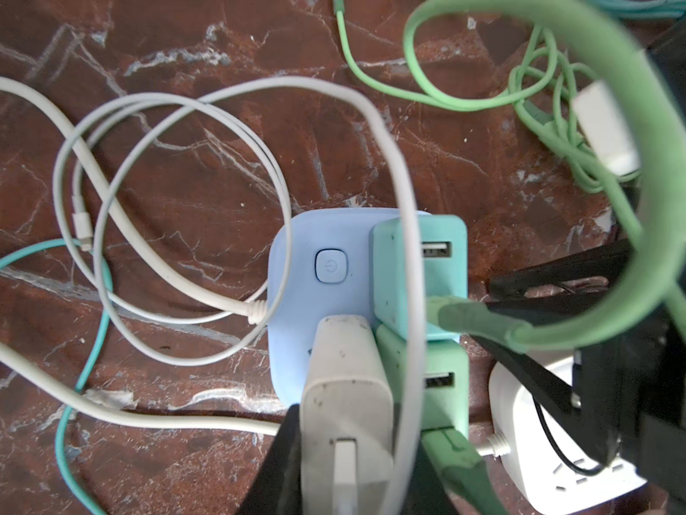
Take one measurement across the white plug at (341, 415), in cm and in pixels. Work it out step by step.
True span: about 2.6 cm
Endpoints: (299, 415), (393, 415)
Span in the image = 393 - 299 = 94 px
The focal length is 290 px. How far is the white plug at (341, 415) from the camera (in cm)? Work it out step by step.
Distance = focal length * true span / span in the image = 290 * 2.6 / 94 = 8.0 cm
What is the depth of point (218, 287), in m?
0.172
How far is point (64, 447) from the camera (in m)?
0.172
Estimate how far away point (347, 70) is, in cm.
16.7
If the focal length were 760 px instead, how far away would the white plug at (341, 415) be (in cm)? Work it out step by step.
Distance = focal length * true span / span in the image = 760 * 2.6 / 94 = 21.0 cm
